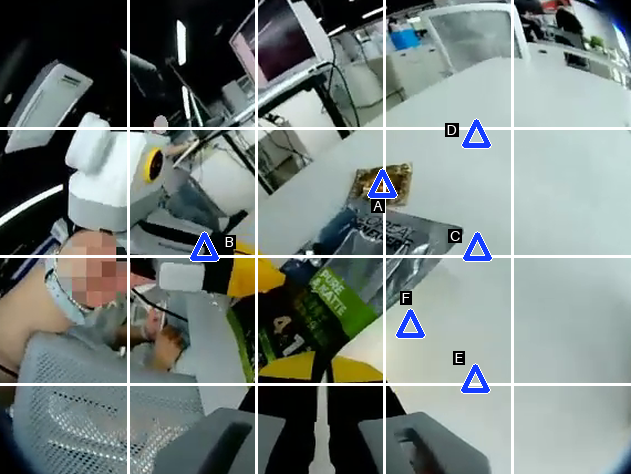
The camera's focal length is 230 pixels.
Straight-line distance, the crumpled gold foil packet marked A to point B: 16.9 cm.
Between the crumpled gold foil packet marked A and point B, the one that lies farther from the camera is the crumpled gold foil packet marked A.
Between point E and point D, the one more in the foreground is point E.
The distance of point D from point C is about 17.0 cm.
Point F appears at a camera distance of 11.3 cm.
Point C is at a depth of 12.1 cm.
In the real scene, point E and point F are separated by 4.8 cm, point to point.
